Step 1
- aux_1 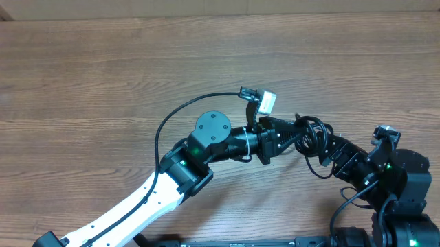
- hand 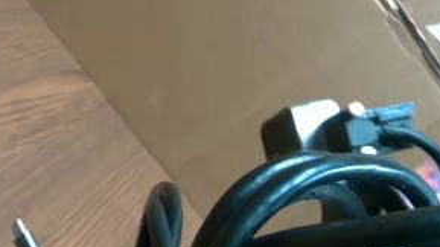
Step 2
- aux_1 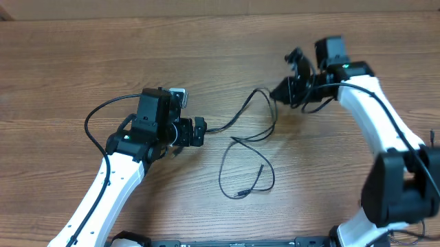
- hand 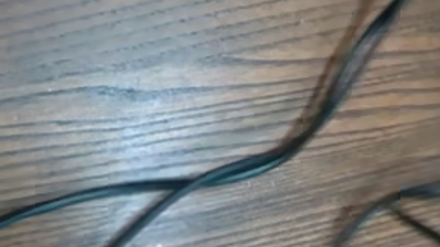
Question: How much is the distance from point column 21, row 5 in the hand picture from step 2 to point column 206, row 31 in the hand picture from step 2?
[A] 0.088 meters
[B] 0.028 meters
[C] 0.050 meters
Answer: [A] 0.088 meters

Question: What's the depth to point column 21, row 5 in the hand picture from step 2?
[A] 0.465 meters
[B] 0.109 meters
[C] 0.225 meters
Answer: [C] 0.225 meters

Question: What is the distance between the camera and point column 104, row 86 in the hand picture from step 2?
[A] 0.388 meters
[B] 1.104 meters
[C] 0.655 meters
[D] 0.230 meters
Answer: [D] 0.230 meters

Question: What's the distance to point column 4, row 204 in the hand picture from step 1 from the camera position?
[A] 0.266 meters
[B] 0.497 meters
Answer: [B] 0.497 meters

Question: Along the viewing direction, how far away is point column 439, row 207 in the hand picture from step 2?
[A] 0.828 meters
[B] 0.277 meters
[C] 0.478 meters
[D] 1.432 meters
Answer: [B] 0.277 meters

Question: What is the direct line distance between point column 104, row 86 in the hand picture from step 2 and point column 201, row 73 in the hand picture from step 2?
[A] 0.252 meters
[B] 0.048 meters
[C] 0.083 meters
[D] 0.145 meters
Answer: [B] 0.048 meters

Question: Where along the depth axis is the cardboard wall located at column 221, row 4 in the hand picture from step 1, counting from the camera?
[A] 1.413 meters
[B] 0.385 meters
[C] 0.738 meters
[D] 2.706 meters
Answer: [C] 0.738 meters

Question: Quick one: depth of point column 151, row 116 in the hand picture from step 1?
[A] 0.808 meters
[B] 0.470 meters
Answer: [A] 0.808 meters

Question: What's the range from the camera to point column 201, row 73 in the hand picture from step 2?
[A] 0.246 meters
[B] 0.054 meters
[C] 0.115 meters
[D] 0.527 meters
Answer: [A] 0.246 meters

